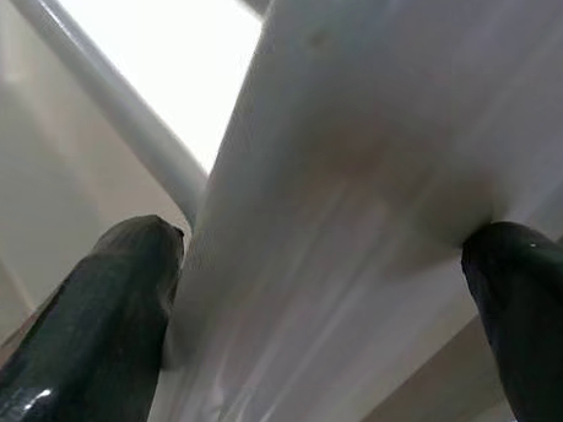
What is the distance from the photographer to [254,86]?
6.6 cm

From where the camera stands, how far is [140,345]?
7.3 centimetres

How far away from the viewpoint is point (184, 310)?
87 millimetres

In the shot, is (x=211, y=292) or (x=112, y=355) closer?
(x=112, y=355)

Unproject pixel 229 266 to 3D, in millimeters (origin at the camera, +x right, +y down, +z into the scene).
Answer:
(-9, 9, 81)

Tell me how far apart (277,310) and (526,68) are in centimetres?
5.6

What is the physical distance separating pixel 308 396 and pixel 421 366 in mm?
31

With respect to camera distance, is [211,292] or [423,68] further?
[211,292]

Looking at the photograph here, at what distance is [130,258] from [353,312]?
1.82 inches

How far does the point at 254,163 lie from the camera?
0.232ft

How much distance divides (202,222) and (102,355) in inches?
1.10

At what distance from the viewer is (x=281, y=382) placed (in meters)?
0.110

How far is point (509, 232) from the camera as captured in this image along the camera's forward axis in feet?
0.275

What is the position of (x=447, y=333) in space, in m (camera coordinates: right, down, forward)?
(0.039, 0.029, 0.116)

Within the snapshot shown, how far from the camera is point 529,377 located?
0.076m

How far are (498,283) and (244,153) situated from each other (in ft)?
0.156

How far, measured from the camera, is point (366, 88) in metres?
0.064

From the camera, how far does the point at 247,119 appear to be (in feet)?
0.224

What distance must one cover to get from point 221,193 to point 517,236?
0.163 ft

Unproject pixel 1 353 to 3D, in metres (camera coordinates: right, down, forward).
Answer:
(-0.035, 0.018, 0.062)
